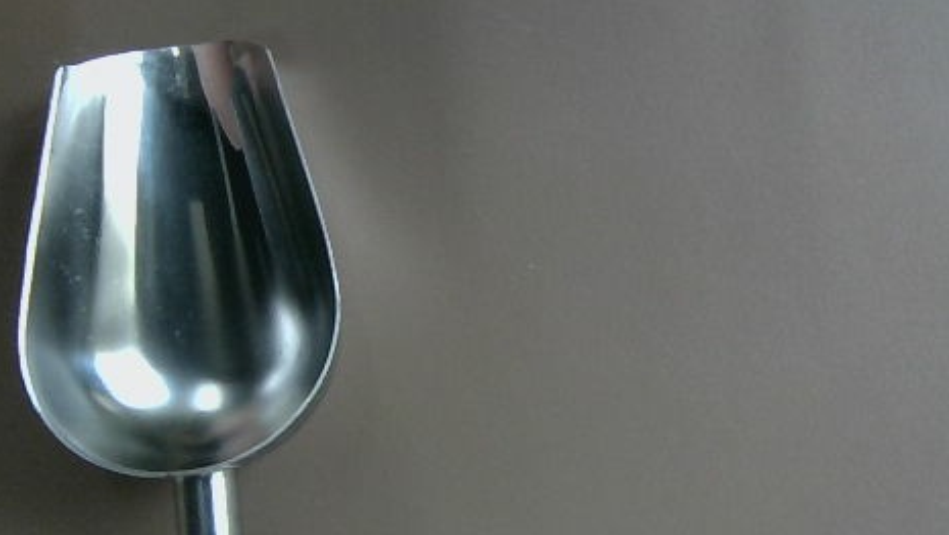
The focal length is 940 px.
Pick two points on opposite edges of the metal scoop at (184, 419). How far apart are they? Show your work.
Actual span ≈ 7.6 cm
Endpoints: (41, 419), (301, 419)
Span in the image = 301 - 41 = 260 px
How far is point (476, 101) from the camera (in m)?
0.33
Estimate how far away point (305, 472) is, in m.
0.33
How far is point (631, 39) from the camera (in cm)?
33.5
